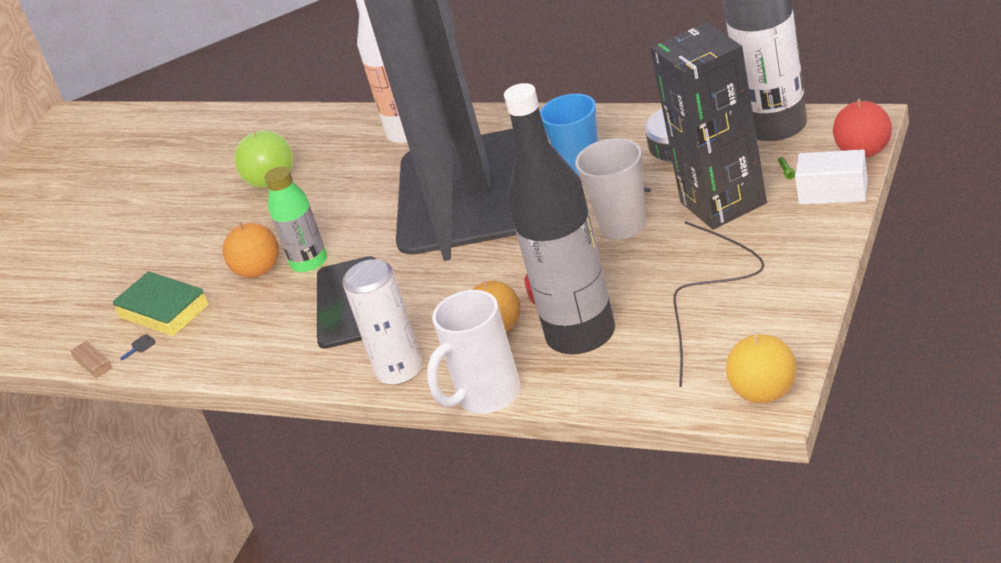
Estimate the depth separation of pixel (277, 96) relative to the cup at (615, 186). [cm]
Around 241 centimetres.
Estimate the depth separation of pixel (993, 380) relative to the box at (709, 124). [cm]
Around 110 centimetres.
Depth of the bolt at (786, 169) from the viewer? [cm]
Around 192 centimetres.
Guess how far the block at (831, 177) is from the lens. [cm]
Around 185 centimetres.
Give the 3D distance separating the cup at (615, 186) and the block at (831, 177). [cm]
Around 24 centimetres.
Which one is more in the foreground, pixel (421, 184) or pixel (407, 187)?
Pixel (421, 184).
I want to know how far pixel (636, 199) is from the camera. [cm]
Around 187 centimetres.
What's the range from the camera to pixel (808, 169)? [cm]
Around 186 centimetres.
